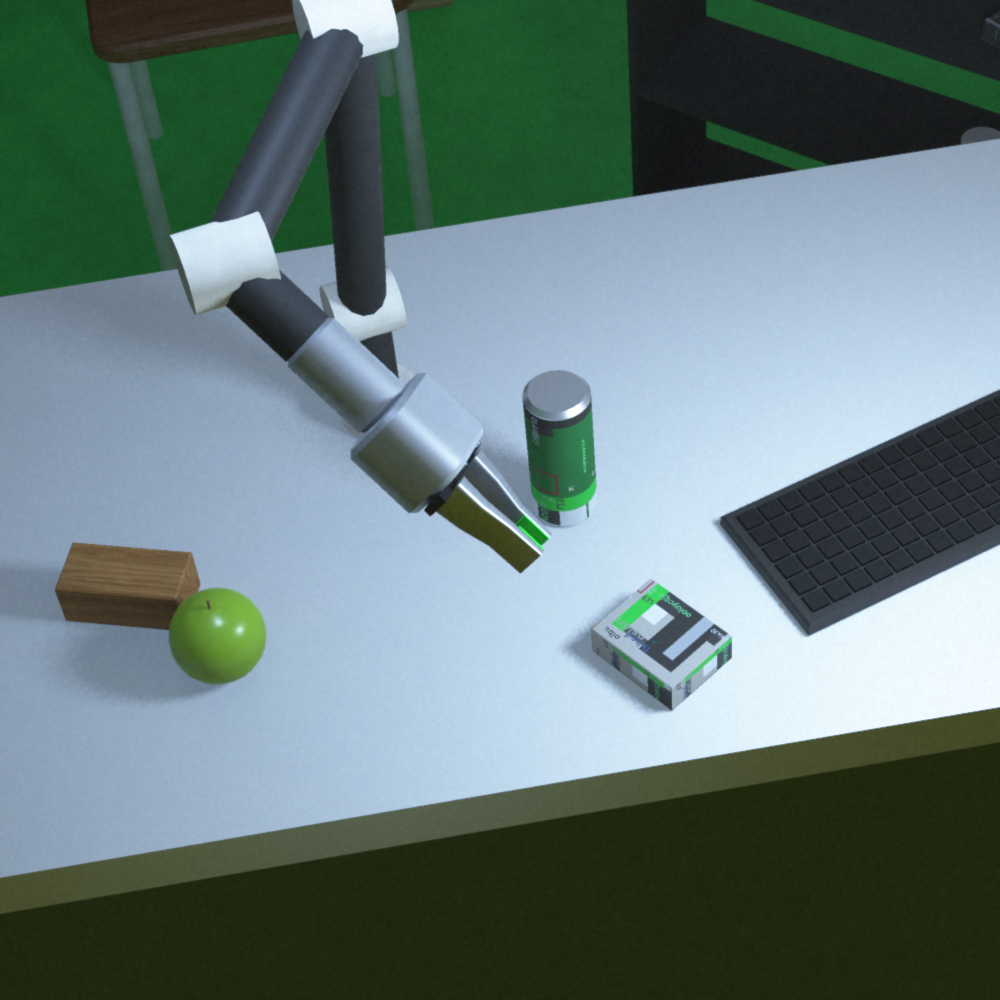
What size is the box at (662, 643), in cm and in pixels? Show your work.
Physical size ≈ 8.9 cm
Opposite edges: (615, 608), (708, 678)
Size in pixels = √((708 - 615)² + (678 - 608)²) = 116 px
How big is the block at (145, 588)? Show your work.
Physical size ≈ 10.7 cm
Opposite edges: (58, 581), (195, 592)
Size in pixels = √((195 - 58)² + (592 - 581)²) = 137 px
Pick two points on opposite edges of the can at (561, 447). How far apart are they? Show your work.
Physical size ≈ 5.2 cm
Opposite edges: (527, 451), (593, 445)
Size in pixels = √((593 - 527)² + (451 - 445)²) = 66 px
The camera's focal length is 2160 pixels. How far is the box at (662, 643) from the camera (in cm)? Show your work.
Depth = focal length × physical size / size in pixels = 2160 × 8.9 / 116 = 165.7 cm
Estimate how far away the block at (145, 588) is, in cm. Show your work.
Depth = focal length × physical size / size in pixels = 2160 × 10.7 / 137 = 168.7 cm
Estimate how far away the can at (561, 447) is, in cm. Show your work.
Depth = focal length × physical size / size in pixels = 2160 × 5.2 / 66 = 170.2 cm
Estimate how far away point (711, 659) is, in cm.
162.2
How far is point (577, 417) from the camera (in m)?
1.65
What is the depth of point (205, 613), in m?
1.63
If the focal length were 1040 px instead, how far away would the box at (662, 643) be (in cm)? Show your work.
Depth = focal length × physical size / size in pixels = 1040 × 8.9 / 116 = 79.8 cm
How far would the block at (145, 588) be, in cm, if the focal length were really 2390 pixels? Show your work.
Depth = focal length × physical size / size in pixels = 2390 × 10.7 / 137 = 186.7 cm
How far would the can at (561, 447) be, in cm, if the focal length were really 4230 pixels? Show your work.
Depth = focal length × physical size / size in pixels = 4230 × 5.2 / 66 = 333.3 cm
